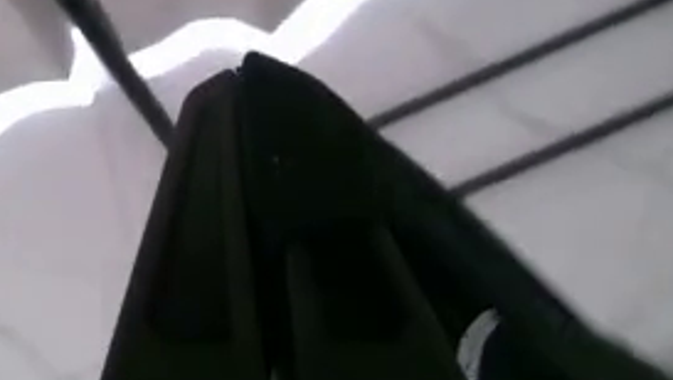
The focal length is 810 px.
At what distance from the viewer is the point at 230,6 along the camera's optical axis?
1.255 metres

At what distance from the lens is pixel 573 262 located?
104.3 centimetres

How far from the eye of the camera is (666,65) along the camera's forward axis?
3.725ft

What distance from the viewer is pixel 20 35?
121.5cm

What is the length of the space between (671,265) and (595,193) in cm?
11.4

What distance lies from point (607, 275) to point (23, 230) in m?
0.779

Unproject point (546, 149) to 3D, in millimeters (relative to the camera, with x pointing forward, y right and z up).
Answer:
(1107, 262, 55)

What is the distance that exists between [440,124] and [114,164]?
471 mm

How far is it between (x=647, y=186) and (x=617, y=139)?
7.0 cm

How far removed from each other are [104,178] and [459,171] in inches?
19.77

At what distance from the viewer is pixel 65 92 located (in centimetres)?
122.9

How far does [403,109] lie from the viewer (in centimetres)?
115.7

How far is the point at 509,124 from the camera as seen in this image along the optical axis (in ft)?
3.704

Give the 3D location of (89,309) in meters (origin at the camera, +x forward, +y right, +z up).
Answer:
(1.079, -0.338, -0.166)

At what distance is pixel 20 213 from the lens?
1.152 meters

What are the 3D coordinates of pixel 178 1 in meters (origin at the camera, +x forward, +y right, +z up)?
(1.215, -0.244, 0.293)

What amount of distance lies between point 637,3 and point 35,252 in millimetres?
910

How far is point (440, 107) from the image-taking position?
1.153 metres
